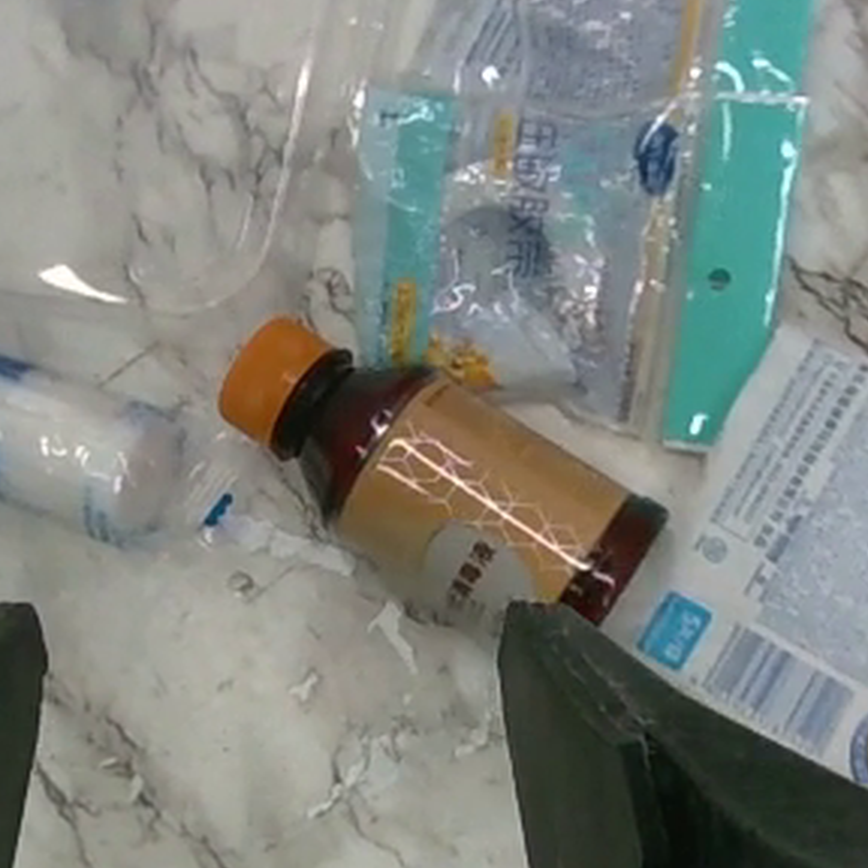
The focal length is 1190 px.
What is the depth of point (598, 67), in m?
0.272
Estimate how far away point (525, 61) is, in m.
0.276
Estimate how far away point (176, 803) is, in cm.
29.4
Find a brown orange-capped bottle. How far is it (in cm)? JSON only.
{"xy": [471, 507], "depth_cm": 24.2}
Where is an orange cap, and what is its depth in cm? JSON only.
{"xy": [269, 366], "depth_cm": 26.4}
